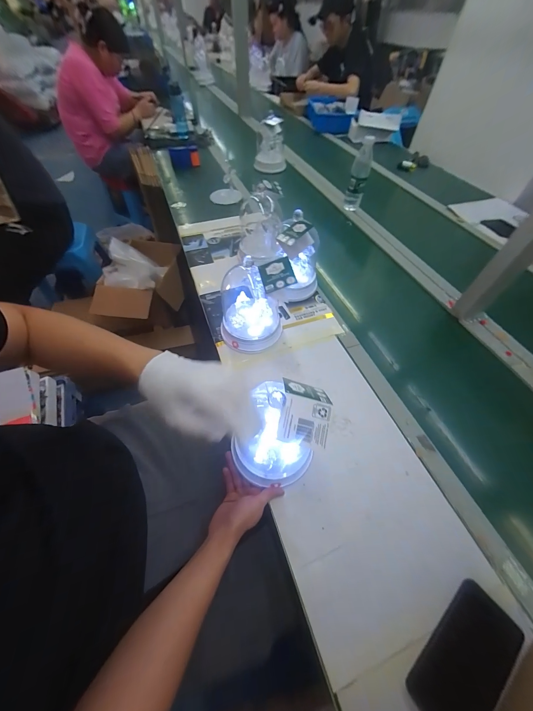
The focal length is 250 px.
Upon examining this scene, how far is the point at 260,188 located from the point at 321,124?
1.444 meters

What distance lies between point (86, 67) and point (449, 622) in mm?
2558

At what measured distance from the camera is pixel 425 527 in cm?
42.0

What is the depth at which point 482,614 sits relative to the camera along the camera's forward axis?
365mm

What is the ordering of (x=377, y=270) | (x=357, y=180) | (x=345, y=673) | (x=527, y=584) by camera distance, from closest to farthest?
1. (x=345, y=673)
2. (x=527, y=584)
3. (x=357, y=180)
4. (x=377, y=270)

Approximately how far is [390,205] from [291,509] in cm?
144.4

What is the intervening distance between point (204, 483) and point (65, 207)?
1.366 meters

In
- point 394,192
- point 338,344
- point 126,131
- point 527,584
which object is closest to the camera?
point 527,584

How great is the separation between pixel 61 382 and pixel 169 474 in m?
0.901

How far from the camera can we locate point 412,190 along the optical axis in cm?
119.8

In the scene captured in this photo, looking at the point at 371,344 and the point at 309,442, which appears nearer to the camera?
the point at 309,442

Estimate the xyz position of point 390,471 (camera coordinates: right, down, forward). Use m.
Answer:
(0.232, 0.218, 0.473)

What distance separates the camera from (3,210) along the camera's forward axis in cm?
89.1

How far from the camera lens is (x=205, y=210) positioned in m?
1.039

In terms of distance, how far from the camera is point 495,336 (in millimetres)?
660

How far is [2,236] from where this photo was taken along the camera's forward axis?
1.152m

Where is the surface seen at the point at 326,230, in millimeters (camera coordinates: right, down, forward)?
(276, -570, 1156)

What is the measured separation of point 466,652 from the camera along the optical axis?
34.3cm

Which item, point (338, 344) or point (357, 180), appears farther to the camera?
point (357, 180)

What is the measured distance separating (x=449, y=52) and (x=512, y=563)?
1.876 meters

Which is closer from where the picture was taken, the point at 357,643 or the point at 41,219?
the point at 357,643

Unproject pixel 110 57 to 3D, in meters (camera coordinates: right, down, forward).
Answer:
(-0.896, -1.708, 1.448)

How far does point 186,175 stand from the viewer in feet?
3.860
